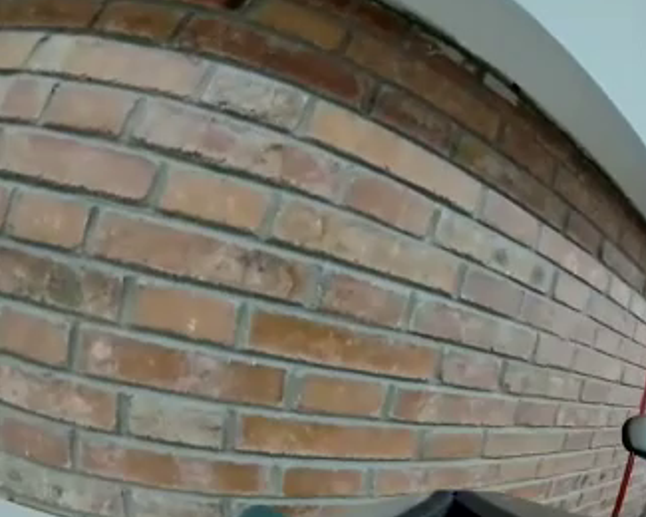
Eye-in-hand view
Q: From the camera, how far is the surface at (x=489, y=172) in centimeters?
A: 38.5cm.
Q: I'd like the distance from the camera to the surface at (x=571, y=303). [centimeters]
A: 40.1cm.
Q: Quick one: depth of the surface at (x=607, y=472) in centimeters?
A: 40.5cm.
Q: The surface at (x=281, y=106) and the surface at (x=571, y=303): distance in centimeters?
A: 52.6cm.
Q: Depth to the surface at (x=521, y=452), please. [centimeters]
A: 36.5cm.
